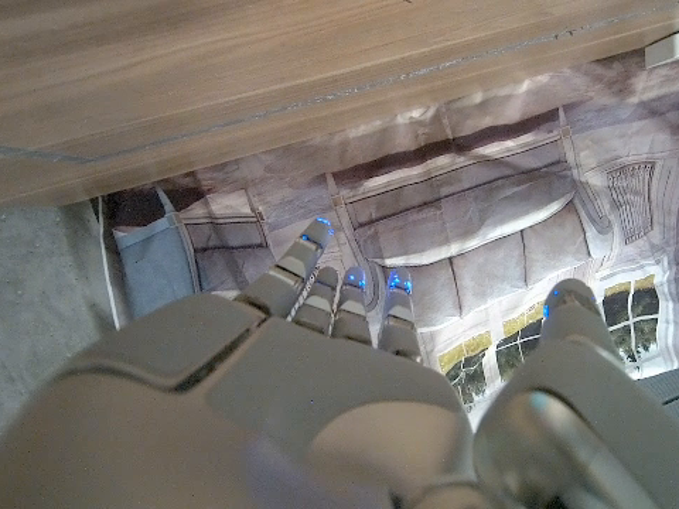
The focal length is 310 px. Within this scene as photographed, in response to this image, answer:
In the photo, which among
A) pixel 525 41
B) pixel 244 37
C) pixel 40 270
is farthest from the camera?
pixel 40 270

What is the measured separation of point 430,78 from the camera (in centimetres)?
47.1

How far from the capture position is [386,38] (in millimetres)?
302

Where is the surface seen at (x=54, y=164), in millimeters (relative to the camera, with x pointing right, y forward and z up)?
(-330, 433, 97)

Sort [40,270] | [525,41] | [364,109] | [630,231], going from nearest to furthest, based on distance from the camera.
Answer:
[525,41] < [364,109] < [40,270] < [630,231]

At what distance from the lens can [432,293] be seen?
2.244 feet

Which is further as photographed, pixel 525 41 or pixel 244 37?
pixel 525 41

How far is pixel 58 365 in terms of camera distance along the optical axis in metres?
0.60

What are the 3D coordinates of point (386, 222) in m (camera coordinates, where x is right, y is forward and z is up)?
(0.106, 0.670, 0.062)

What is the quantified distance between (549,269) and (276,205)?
2.174 ft

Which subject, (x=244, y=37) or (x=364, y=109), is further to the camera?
(x=364, y=109)

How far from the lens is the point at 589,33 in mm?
443

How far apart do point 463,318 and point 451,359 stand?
4.01 inches

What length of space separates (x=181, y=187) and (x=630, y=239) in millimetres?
1096

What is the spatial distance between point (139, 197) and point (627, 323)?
1272 millimetres

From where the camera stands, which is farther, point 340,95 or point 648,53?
point 648,53

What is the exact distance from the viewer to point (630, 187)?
71.7 centimetres

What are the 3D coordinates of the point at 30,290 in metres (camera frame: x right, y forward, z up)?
(-0.501, 0.605, -0.057)

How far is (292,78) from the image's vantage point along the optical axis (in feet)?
1.12

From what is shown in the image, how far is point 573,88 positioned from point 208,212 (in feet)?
2.88

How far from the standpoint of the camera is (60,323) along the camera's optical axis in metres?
0.64

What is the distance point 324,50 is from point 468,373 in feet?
2.64

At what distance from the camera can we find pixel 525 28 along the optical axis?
36.3 centimetres
